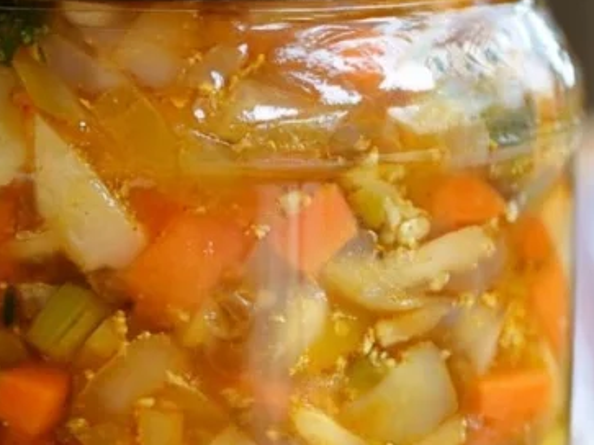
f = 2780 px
Question: how long is the chopped onion at (406, 270) actually, not in the image
A rough figure will do.
Answer: 2 centimetres.

Question: Tell me how far into the scene the chopped onion at (406, 270) sits, measured from the camera. A rough figure will do.
Answer: 31 centimetres.

